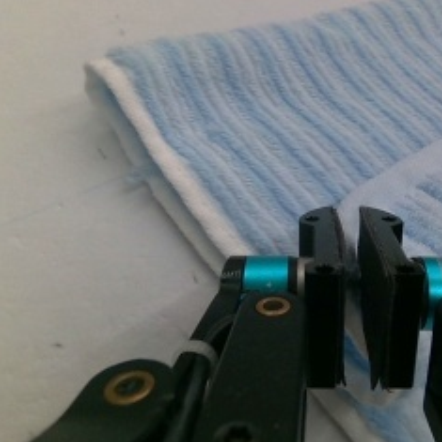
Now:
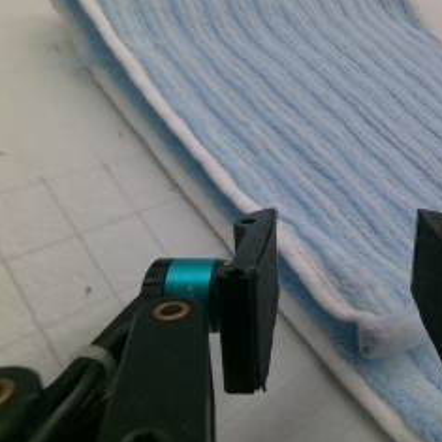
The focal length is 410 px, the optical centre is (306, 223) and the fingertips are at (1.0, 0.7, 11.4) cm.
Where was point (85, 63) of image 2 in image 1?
[142, 176]
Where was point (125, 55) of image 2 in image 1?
[166, 158]
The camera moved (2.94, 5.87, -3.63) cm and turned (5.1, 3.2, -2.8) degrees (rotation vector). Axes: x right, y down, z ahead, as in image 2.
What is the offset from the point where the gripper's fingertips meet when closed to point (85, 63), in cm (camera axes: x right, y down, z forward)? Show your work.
In image 1: (142, 176)
Lens distortion: small
With the camera's turn undone = (142, 176) rotated by (-5.1, -3.2, 2.8) degrees = (118, 203)
Shift in y = 203 - 63 = 140 px
Pixels from centre = 203 - 223 = -20 px
Depth = (focal length * move down - pixels from centre * move ahead) / shift = (410 * 5.87 - (-20) * (-3.63)) / 140 = (2406.7 - 72.6) / 140 = 2334.1 / 140 = 16.7 cm
Right of the camera = (x - centre x) * depth / focal length = (85 - 306) * 16.7 / 410 = -9.0 cm
Down from the camera = (y - centre y) * depth / focal length = (63 - 223) * 16.7 / 410 = -6.5 cm
Offset = (right, down, depth) - fingertips = (-9.0, -6.5, 16.7) - (1.0, 0.7, 11.4) = (-10.0, -7.2, 5.3) cm
Between the fingers? no
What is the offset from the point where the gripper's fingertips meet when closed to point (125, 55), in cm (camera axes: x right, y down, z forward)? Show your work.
In image 1: (166, 158)
Lens distortion: small
With the camera's turn undone = (166, 158) rotated by (-5.1, -3.2, 2.8) degrees = (144, 187)
Shift in y = 187 - 55 = 132 px
Pixels from centre = 187 - 223 = -36 px
Depth = (focal length * move down - pixels from centre * move ahead) / shift = (410 * 5.87 - (-36) * (-3.63)) / 132 = (2406.7 - 130.68) / 132 = 2276.02 / 132 = 17.2 cm
Right of the camera = (x - centre x) * depth / focal length = (125 - 306) * 17.2 / 410 = -7.6 cm
Down from the camera = (y - centre y) * depth / focal length = (55 - 223) * 17.2 / 410 = -7.0 cm
Offset = (right, down, depth) - fingertips = (-7.6, -7.0, 17.2) - (1.0, 0.7, 11.4) = (-8.6, -7.7, 5.8) cm
Between the fingers? no
